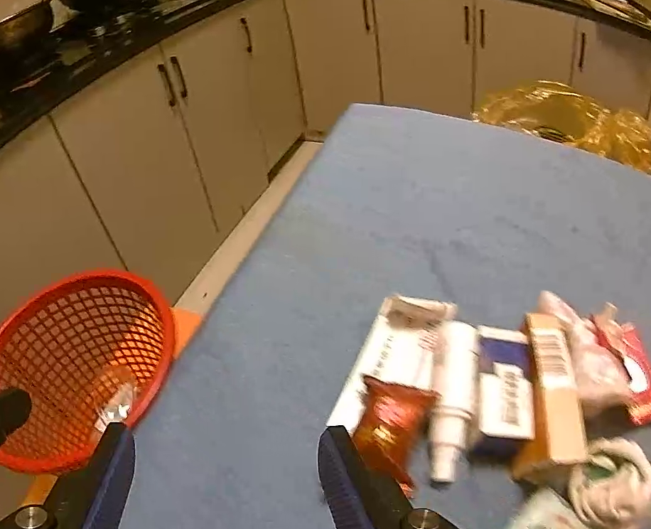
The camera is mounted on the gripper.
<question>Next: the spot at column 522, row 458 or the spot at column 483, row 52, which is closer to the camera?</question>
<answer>spot at column 522, row 458</answer>
